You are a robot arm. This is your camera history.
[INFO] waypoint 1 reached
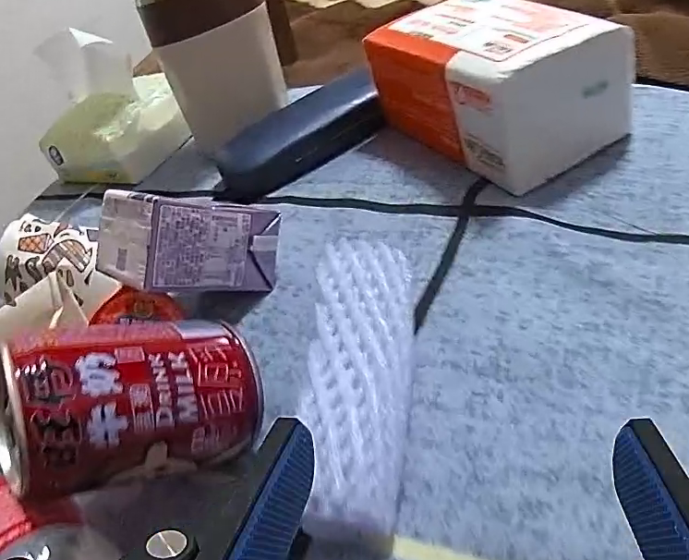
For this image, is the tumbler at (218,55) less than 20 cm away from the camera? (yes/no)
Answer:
no
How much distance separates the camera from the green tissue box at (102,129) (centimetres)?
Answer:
39.7 cm
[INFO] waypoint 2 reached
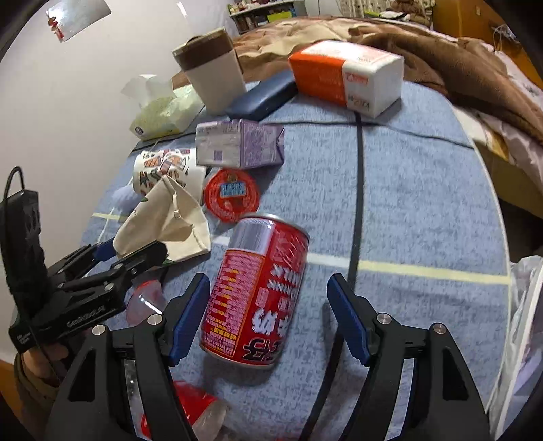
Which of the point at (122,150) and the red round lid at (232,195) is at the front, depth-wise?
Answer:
the red round lid at (232,195)
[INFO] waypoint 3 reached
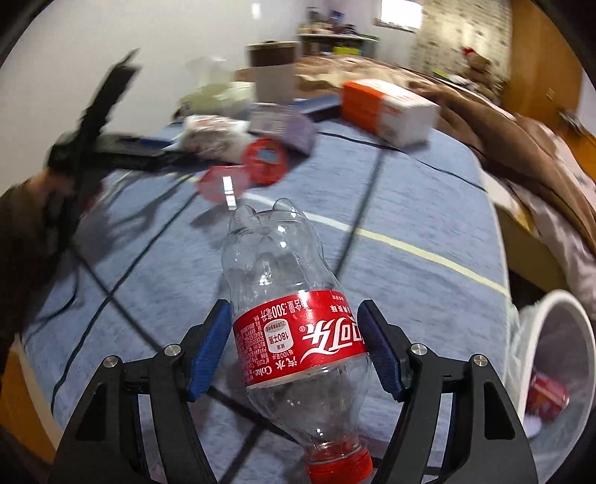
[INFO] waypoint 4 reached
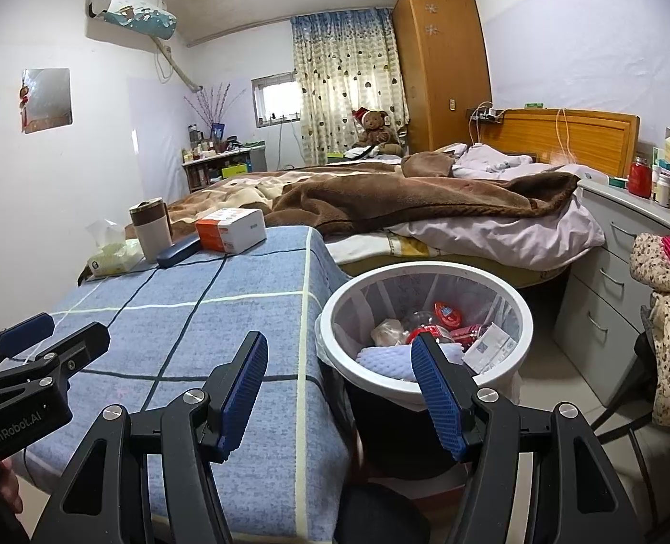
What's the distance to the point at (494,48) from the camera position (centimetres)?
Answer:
142.2 cm
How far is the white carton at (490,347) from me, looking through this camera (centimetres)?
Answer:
25.2 cm
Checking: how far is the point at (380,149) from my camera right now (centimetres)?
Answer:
245.3 cm
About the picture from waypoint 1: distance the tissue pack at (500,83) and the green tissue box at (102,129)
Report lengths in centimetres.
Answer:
30.5 cm
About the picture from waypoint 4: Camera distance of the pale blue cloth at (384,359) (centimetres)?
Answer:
27.2 cm
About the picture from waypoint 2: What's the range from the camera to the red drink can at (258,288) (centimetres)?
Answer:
10.4 cm
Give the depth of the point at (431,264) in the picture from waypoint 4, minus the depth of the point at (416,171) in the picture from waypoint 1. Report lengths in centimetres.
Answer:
10.4 cm
